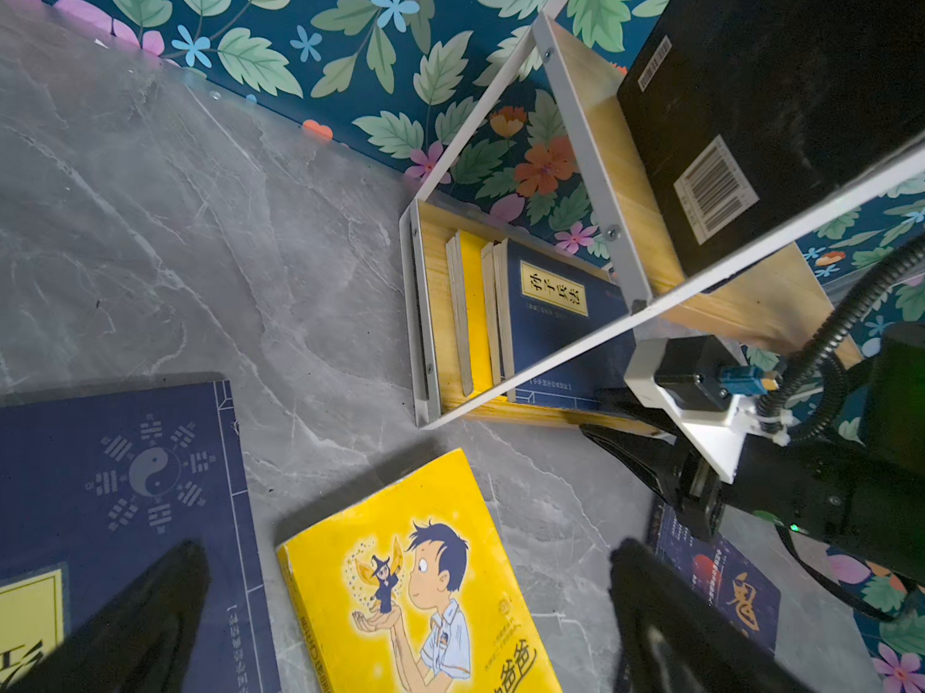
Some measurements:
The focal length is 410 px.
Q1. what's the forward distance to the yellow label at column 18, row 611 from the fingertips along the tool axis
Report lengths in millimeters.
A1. Approx. 48 mm.

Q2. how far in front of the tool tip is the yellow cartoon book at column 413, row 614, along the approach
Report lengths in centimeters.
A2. Looks like 9.8 cm.

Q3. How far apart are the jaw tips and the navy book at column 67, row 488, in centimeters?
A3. About 20.3 cm from the navy book at column 67, row 488.

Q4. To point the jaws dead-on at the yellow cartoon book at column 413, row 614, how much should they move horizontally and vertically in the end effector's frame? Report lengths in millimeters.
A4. It's 3 mm to the right and 184 mm down in the gripper's frame.

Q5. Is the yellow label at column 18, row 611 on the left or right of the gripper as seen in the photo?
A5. Left.

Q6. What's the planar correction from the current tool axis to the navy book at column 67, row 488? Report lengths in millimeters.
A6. The alignment correction needed for the navy book at column 67, row 488 in the gripper's own frame is 168 mm to the left and 70 mm down.

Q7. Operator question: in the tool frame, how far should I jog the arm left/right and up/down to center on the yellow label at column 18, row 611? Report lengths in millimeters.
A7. The alignment correction needed for the yellow label at column 18, row 611 in the tool frame is 168 mm to the left and 94 mm down.

